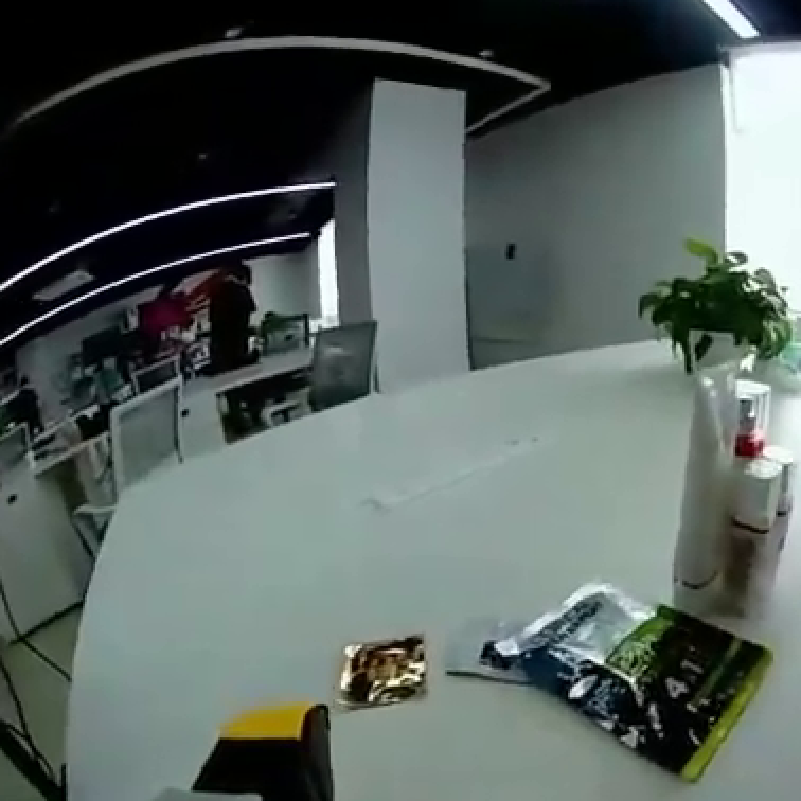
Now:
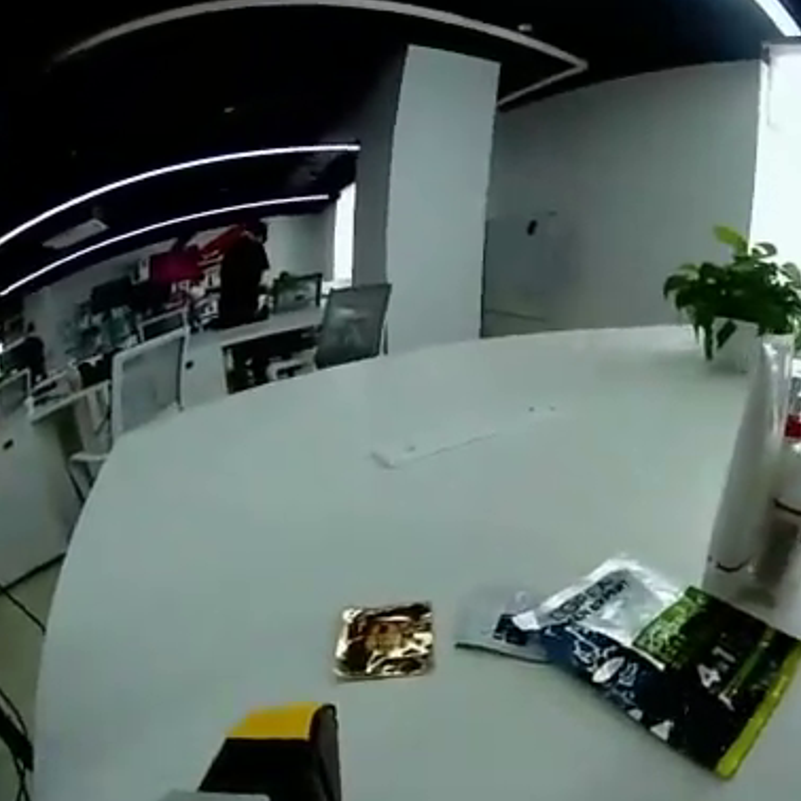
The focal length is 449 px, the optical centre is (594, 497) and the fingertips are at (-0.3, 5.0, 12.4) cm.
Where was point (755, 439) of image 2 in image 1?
[704, 464]
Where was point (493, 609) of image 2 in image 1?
[478, 637]
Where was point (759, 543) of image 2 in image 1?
[721, 559]
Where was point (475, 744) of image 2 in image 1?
[465, 760]
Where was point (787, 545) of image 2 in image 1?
[746, 560]
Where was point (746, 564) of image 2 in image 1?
[712, 580]
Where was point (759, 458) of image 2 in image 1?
[710, 481]
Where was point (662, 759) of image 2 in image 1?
[634, 768]
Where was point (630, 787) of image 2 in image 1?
[607, 796]
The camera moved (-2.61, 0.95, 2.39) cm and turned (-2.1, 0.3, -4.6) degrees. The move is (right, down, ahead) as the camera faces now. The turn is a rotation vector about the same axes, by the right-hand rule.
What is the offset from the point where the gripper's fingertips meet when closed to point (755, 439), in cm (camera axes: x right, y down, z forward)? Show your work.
Same point in image 1: (704, 464)
Lens distortion: too large to triangulate
Estimated depth ≈ 24.7 cm
Right of the camera ≈ 9.3 cm
Down from the camera ≈ -3.4 cm
Offset = (right, down, depth) - fingertips = (9.3, -3.4, 24.7) - (-0.3, 5.0, 12.4) = (9.6, -8.4, 12.3) cm
Would closing now pinch that exact spot? no
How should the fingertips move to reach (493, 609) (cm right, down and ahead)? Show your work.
Same point in image 1: (478, 637)
Lens distortion: too large to triangulate
Estimated depth ≈ 29.0 cm
Right of the camera ≈ -6.8 cm
Down from the camera ≈ 7.5 cm
Offset = (right, down, depth) - fingertips = (-6.8, 7.5, 29.0) - (-0.3, 5.0, 12.4) = (-6.5, 2.5, 16.6) cm
Would closing now pinch that exact spot? no
